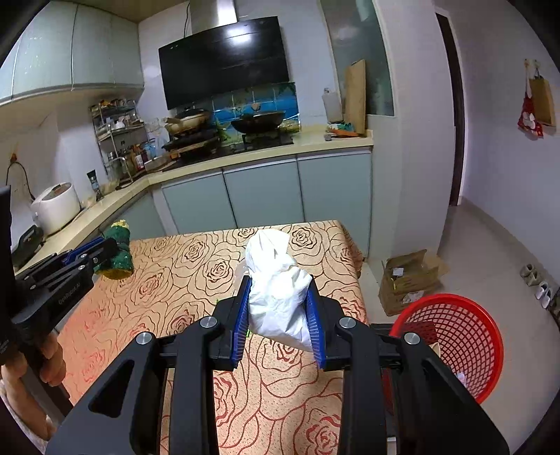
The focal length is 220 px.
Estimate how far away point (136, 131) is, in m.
1.214
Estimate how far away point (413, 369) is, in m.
0.047
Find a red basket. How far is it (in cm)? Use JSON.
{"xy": [426, 316], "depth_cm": 28.0}
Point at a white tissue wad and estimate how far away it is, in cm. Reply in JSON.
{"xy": [279, 288], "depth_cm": 9.9}
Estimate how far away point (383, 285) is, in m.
0.995
